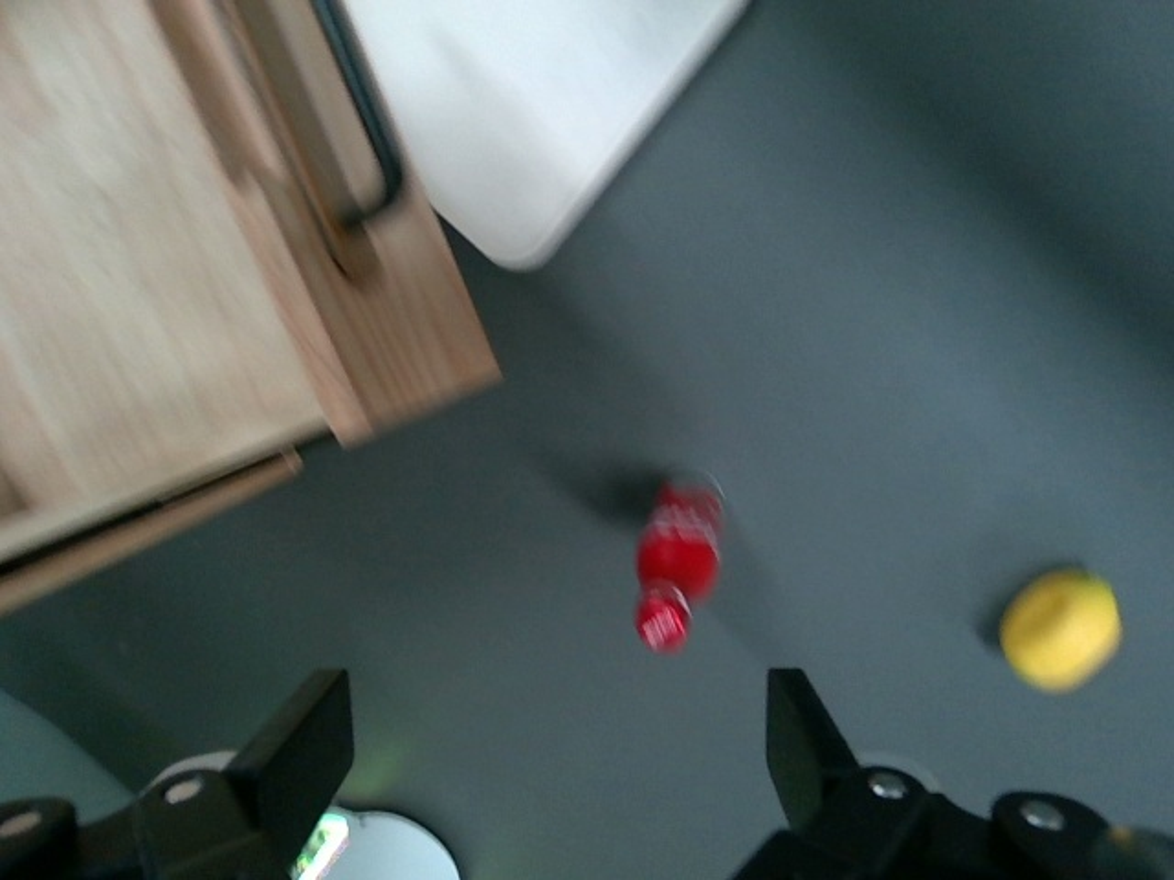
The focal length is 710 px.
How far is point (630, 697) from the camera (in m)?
0.621
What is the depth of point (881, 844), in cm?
8.2
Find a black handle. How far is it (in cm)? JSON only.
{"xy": [380, 145], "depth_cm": 26.4}
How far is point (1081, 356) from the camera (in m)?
0.470
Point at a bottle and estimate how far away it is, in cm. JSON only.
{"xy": [679, 560], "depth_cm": 42.6}
